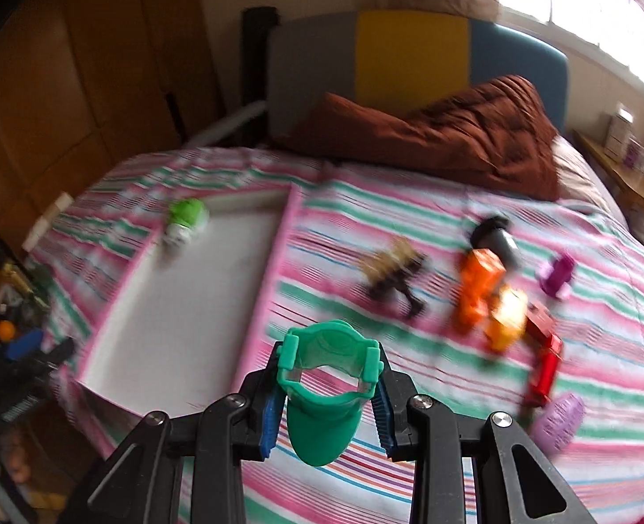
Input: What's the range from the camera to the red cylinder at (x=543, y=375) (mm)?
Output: 154 mm
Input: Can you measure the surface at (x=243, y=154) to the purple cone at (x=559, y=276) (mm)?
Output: 564 mm
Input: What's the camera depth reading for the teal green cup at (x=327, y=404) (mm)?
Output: 78 mm
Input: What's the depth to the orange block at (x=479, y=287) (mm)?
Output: 209 mm
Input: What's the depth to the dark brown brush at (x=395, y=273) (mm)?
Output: 203 mm
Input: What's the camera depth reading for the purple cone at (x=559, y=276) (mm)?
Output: 220 mm
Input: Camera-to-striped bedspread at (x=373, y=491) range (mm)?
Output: 132 mm
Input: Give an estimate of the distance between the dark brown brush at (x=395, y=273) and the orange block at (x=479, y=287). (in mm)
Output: 83 mm
